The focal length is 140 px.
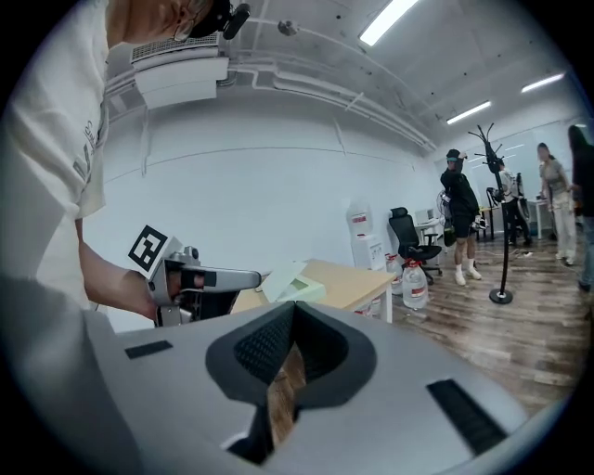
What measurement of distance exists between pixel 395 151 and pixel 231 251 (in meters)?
3.758

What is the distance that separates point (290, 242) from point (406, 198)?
269.8 centimetres

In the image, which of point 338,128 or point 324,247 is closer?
point 324,247

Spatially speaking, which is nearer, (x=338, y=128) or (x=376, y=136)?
(x=338, y=128)

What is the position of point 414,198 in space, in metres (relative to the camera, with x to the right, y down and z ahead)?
(2.663, -0.820, 2.624)

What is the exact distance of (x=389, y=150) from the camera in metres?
2.432

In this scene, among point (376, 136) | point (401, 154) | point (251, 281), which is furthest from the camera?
point (401, 154)

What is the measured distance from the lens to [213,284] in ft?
0.506

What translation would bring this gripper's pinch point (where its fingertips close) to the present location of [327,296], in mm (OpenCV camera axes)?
(147, 245, 532)

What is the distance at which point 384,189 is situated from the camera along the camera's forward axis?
218.9cm

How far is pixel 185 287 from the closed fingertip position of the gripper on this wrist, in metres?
0.144

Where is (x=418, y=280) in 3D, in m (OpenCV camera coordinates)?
(1.250, 0.479, 1.160)

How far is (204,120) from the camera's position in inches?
47.85

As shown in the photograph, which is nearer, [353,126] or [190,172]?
[190,172]

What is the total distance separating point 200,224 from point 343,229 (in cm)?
163.1

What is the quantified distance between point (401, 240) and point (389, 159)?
5.711ft

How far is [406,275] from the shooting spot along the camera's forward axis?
1242 millimetres

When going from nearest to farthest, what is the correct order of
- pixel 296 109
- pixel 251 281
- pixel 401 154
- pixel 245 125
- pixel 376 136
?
pixel 251 281 < pixel 245 125 < pixel 296 109 < pixel 376 136 < pixel 401 154

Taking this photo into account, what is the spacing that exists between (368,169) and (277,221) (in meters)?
1.807

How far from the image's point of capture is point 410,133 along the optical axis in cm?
219.4

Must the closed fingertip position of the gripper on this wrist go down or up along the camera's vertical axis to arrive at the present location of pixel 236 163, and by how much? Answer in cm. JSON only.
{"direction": "up", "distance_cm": 81.5}

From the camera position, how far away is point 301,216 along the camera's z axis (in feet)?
5.138

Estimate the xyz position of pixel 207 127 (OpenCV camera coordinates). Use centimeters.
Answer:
(-105.9, -125.4, 122.9)

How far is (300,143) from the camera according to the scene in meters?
1.643

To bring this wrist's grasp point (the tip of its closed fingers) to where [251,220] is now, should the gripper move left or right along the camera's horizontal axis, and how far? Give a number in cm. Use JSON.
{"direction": "left", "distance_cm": 46.5}

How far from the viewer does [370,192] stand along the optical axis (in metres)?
2.035

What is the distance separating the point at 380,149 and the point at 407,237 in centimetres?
178.4
